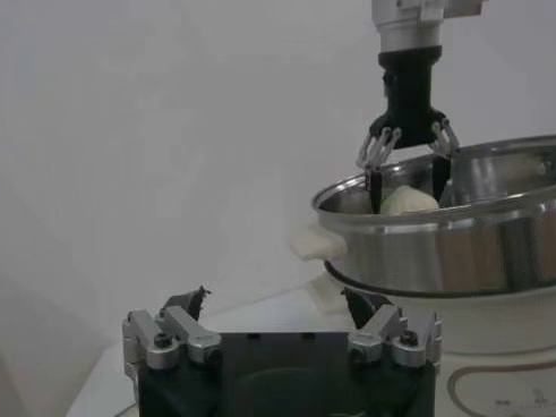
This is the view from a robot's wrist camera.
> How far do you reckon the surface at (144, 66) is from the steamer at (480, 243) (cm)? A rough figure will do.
58cm
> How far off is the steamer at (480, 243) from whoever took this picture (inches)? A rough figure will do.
11in
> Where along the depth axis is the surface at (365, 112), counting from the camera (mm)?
713mm
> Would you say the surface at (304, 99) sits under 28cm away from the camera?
no
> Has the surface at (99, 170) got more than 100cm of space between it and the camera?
no
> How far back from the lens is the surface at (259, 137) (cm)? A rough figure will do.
69cm
